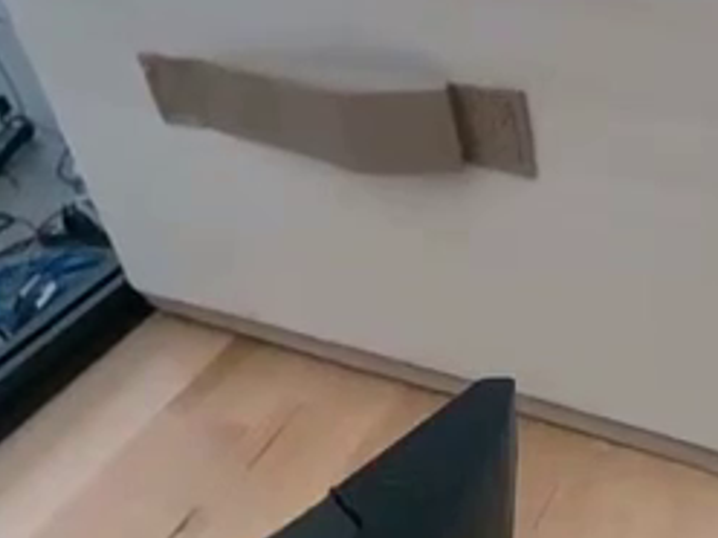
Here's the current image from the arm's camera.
How far is the point at (374, 519) away from the point at (539, 478)? [metres] Reply in plain English. -> They're about 0.23 m apart.
what depth is the point at (435, 498) at
[metres] Reply in plain English. -> Estimated at 0.07 m.
Estimate depth: the point at (539, 478). [metres] Reply in plain English. -> It's about 0.29 m away.
Which is farther away in this picture, the point at (374, 519) or the point at (438, 241)? Reply in plain English. -> That would be the point at (438, 241).
depth of the point at (68, 406)
[metres] Reply in plain English. -> Somewhere near 0.39 m.
Work out how far the point at (438, 229) is from the camera's viewpoint. [metres] Reply in plain English. -> Depth: 0.28 m.
I want to know how far the point at (438, 241) is from the point at (681, 533). [metres] Reply in plain English. -> Straight line: 0.11 m.
Find the distance between the point at (681, 533) and the camera. [metres] Reply in plain English. -> That's 0.26 m.
